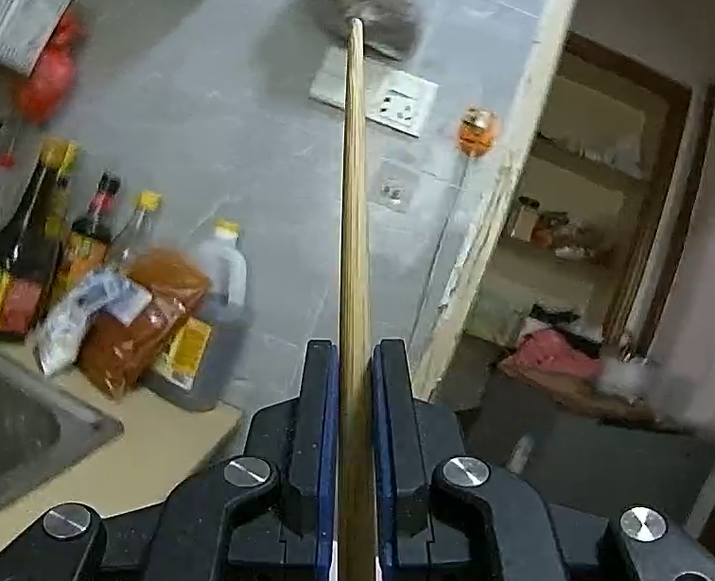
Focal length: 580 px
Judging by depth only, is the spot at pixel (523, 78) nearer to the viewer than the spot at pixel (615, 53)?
yep

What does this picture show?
A dark gripper holds a long wooden stick upright in a tilted view of a kitchen, with bottles and packets on a counter to the left and a doorway to a room with shelves on the right.

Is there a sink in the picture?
Yes, at the left edge.

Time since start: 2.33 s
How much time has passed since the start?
2.33 seconds have passed since the start.

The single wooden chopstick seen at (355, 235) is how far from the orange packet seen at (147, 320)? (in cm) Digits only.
61.5

